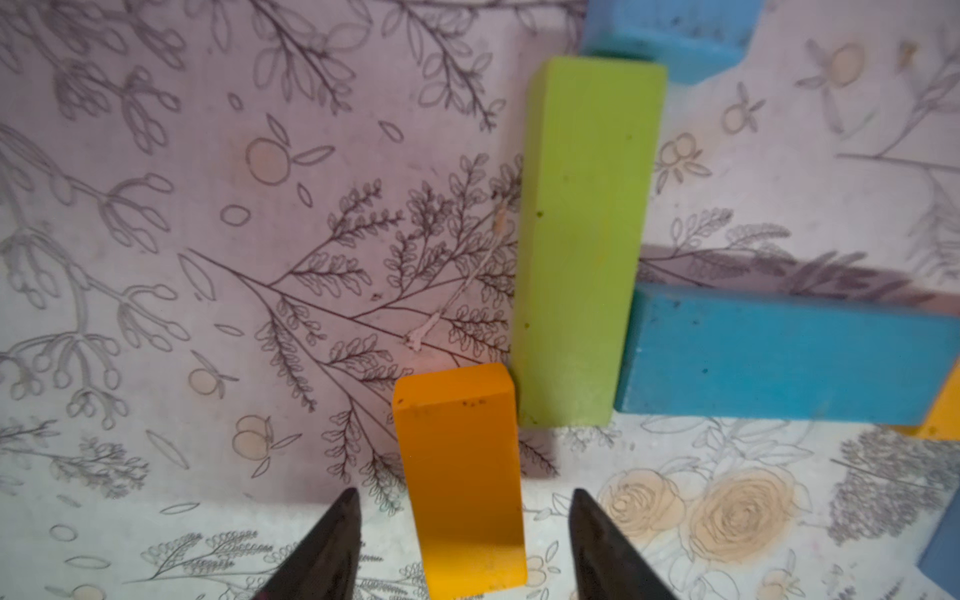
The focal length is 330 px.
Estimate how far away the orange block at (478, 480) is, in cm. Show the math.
Physical size ≈ 2.6 cm
Opposite edges: (409, 491), (520, 474)
Size in pixels = √((520 − 409)² + (491 − 474)²) = 112 px
Distance from the camera = focal length × physical size / size in pixels = 330 × 2.6 / 112 = 7.7 cm
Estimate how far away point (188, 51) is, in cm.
6.5
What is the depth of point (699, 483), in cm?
10.8
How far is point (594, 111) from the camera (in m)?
0.064
